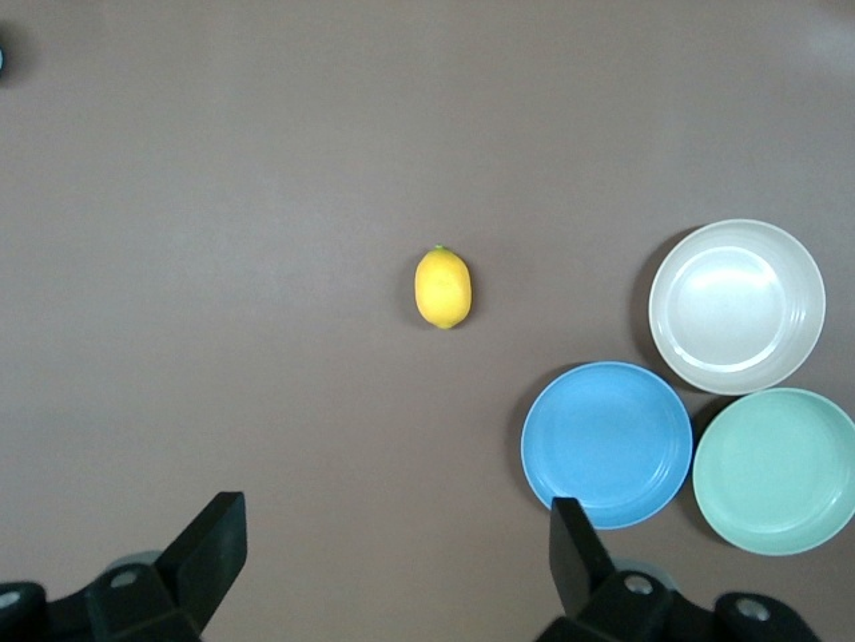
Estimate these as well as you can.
Is the gripper going to be short of the lemon even after moving 200 millimeters in the direction it points?
Answer: yes
Lateral shift needed to align the end effector with the lemon? Use a full sentence.
Answer: I need to move sideways to line up with the lemon, and the move is 23 millimeters right.
What vertical correction in the tool frame aligns the tool tip with the lemon? Use a full sentence.
Answer: In the end effector frame, the vertical misalignment between the approach axis and the lemon is 70 millimeters up.
